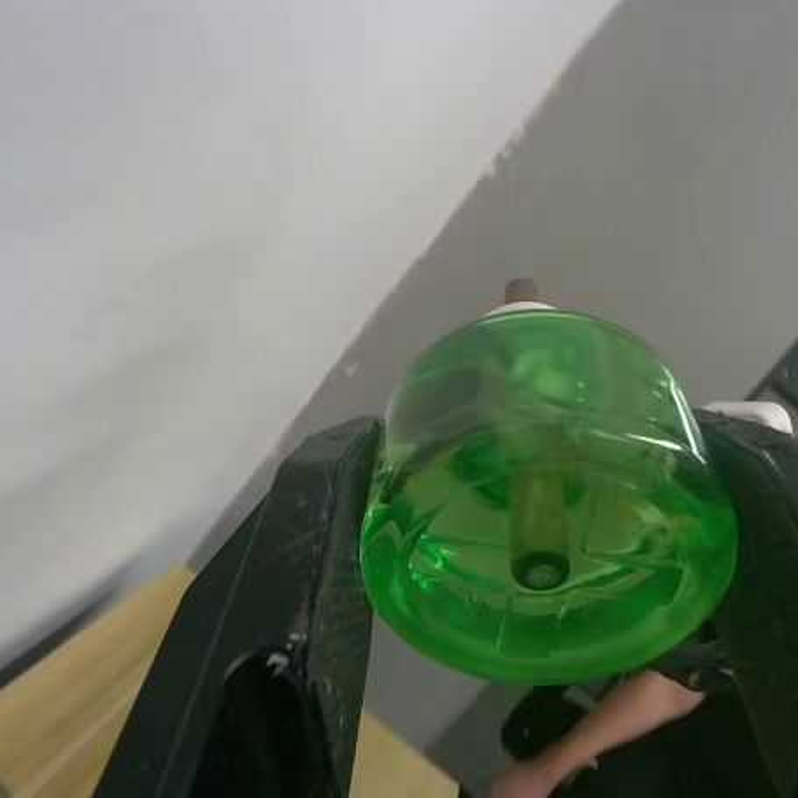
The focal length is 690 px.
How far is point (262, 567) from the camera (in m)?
0.07
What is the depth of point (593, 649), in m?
0.09
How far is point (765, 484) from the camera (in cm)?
7.4
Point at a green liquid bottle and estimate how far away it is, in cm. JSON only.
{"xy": [549, 539], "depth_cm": 8.3}
